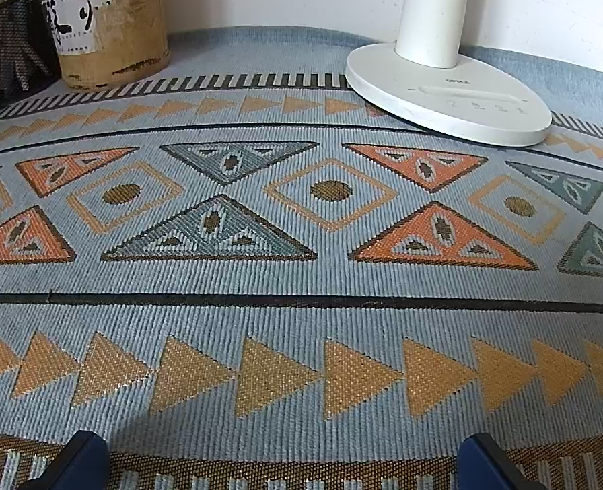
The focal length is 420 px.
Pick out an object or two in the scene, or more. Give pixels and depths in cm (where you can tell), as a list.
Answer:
- bamboo pen holder (106,16): 24.8 cm
- white desk lamp (446,70): 28.9 cm
- black mesh pen cup (12,46)
- patterned blue cloth (285,326): 13.6 cm

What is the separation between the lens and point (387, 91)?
0.805 ft

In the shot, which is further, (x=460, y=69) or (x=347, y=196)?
(x=460, y=69)

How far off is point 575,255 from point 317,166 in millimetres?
137

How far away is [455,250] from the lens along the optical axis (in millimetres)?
167

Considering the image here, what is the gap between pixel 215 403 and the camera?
4.51 inches

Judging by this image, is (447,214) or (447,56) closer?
(447,214)

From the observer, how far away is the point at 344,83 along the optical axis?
28.6cm

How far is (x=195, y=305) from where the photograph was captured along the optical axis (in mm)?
141

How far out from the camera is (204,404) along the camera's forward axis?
0.374 ft

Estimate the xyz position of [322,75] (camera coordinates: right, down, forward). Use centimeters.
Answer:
(1.6, -13.0, 29.6)

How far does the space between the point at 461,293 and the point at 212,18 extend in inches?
12.99

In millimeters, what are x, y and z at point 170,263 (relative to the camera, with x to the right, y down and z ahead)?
(-51, 6, 155)

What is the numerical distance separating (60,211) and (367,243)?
0.476 feet

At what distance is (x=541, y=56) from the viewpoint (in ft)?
1.137

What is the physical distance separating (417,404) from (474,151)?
6.68 inches

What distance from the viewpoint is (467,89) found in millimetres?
263

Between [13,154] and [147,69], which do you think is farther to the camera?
[147,69]
